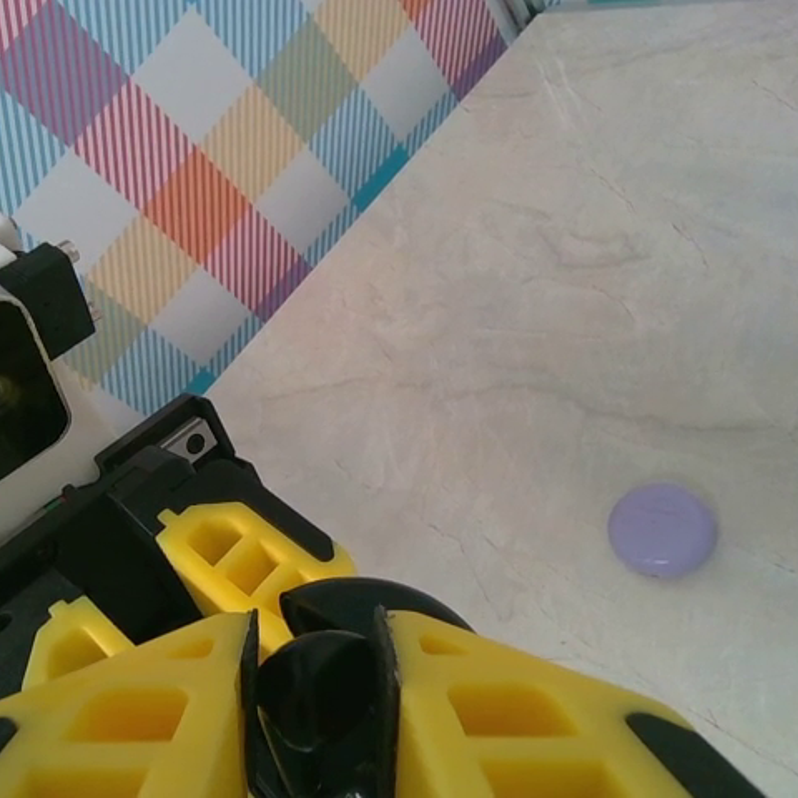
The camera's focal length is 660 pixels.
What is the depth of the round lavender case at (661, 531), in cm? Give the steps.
Actual size ≈ 5.2 cm
Edge pixels: (626, 566), (699, 494)
Size in the image = √((699 - 626)² + (566 - 494)²) = 103 px
Depth = focal length · actual size / size in the image = 660 · 5.2 / 103 = 33.3 cm
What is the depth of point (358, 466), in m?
0.515
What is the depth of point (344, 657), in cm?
8.7
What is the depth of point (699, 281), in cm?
41.4
